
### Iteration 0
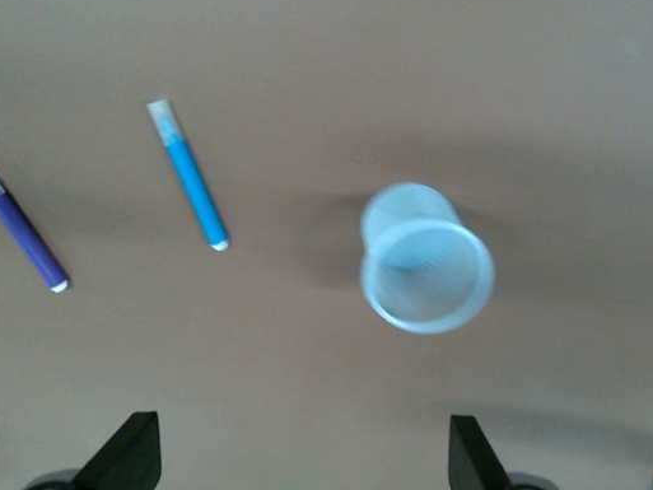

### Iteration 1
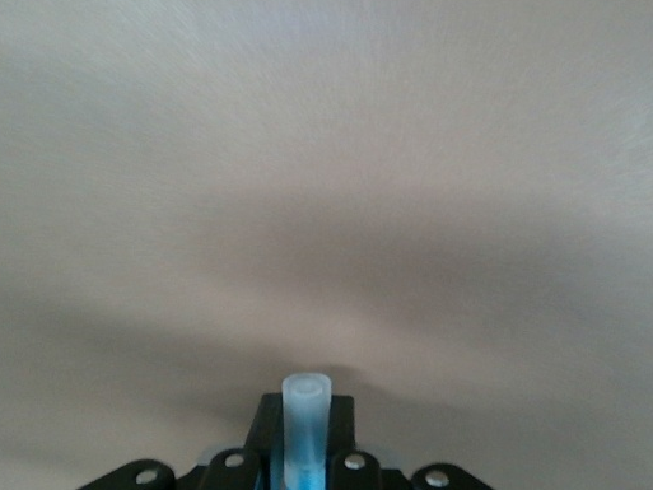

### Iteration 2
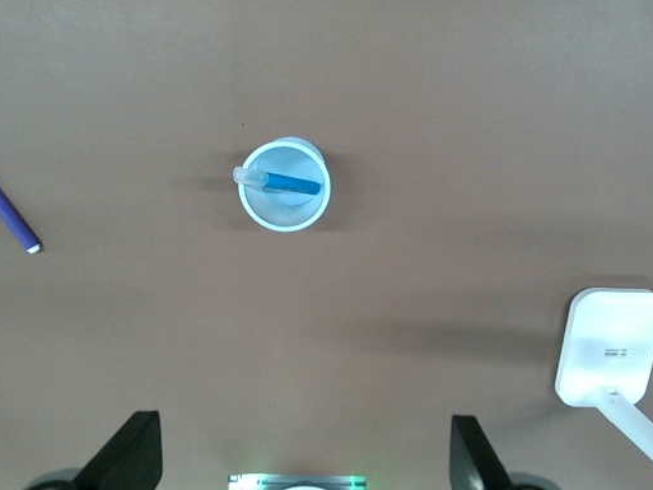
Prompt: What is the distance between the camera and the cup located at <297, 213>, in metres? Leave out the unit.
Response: 0.539

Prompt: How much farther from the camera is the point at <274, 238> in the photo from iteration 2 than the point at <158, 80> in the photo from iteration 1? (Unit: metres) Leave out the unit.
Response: 0.443

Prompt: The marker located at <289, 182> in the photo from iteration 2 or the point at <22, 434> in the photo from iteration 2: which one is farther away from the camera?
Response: point at <22, 434> in the photo from iteration 2

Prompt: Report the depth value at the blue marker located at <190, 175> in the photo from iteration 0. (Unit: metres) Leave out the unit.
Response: 0.411

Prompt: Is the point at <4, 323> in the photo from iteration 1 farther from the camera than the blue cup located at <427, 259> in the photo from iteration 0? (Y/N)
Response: N

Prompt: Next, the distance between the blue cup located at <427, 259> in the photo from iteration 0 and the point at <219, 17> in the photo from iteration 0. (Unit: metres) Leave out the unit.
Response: 0.257

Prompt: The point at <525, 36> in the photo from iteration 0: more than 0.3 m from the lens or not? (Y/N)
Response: Y

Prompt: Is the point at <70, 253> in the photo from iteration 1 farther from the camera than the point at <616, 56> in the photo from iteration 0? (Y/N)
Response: N

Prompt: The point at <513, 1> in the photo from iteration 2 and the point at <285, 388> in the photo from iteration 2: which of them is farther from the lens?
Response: point at <285, 388> in the photo from iteration 2

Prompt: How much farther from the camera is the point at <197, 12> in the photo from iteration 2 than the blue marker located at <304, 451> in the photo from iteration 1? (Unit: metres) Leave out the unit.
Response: 0.377

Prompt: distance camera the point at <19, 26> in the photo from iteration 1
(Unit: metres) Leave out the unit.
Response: 0.152

